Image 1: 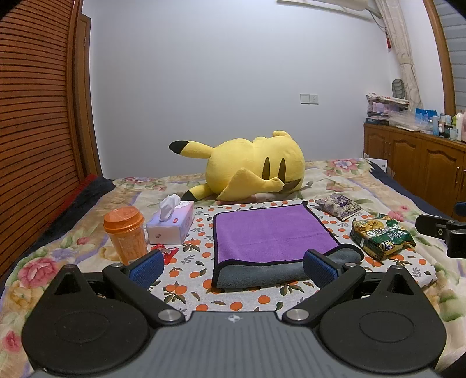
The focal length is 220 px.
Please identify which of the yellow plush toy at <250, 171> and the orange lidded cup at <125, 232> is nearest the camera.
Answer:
the orange lidded cup
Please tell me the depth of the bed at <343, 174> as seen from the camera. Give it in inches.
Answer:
~40.7 inches
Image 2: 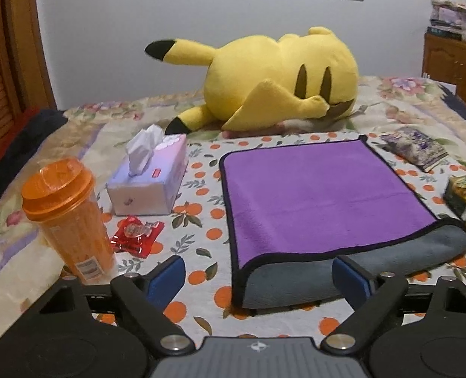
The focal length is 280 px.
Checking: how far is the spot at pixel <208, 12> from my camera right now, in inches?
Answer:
~55.4 inches
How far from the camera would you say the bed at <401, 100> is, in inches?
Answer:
~32.2 inches
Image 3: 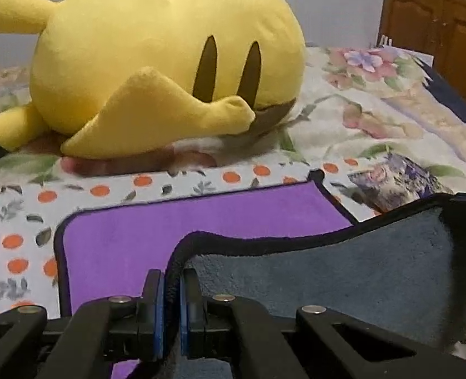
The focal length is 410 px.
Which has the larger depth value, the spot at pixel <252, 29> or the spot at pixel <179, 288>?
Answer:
the spot at pixel <252, 29>
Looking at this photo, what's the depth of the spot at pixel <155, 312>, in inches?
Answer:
~4.1 inches
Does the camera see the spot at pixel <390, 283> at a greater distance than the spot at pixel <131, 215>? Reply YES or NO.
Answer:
NO
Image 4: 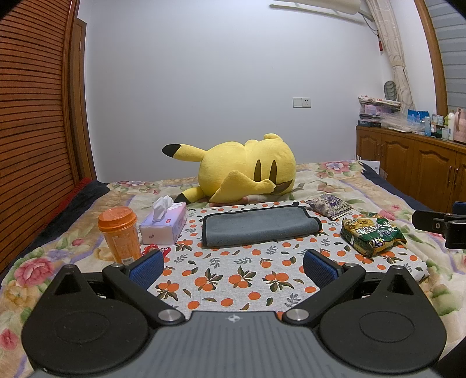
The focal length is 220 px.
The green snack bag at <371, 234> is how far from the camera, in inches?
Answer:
~16.8 inches
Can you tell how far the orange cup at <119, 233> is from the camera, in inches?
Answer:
~14.3 inches
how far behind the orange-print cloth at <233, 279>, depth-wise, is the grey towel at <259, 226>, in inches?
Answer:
~7.3 inches
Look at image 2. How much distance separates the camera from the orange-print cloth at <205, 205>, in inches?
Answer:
~16.0 inches
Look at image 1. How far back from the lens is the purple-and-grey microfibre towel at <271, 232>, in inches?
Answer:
~21.6 inches
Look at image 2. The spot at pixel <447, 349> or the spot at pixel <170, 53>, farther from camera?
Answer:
the spot at pixel <170, 53>
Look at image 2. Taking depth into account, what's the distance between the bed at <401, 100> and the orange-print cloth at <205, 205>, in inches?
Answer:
~32.2 inches
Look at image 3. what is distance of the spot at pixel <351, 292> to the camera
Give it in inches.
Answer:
~8.2 inches
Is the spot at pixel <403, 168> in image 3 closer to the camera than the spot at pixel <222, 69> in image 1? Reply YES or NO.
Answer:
YES
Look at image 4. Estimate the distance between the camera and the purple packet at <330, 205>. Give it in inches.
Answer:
~24.7 inches
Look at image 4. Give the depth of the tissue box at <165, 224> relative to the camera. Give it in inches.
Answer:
~20.3 inches
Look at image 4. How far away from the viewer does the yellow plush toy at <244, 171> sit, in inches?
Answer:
~31.7 inches
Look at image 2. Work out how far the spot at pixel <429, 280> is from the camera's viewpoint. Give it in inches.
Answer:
~9.8 inches
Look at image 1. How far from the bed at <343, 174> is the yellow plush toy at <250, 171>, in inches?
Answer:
~23.9 inches
